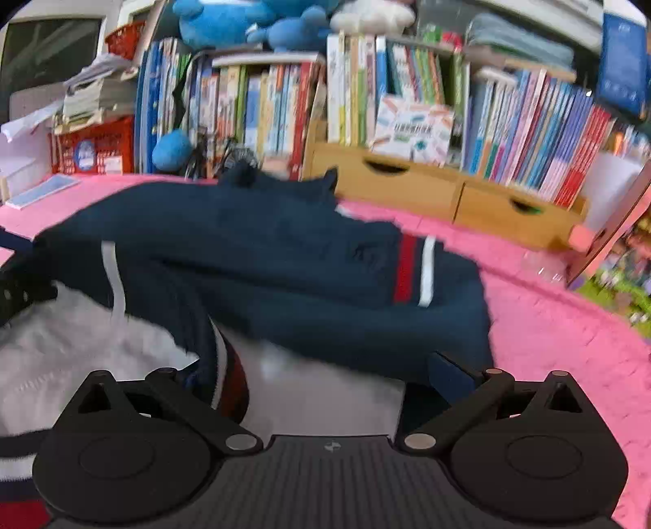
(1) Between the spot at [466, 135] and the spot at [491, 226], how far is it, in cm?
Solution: approx. 15.1 centimetres
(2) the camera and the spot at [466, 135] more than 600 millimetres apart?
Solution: no
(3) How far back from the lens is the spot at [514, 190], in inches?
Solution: approx. 16.3 inches
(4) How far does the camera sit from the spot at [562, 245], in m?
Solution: approx. 0.403 metres
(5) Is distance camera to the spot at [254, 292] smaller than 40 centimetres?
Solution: yes
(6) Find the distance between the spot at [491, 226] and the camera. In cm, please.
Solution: approx. 42.7 centimetres
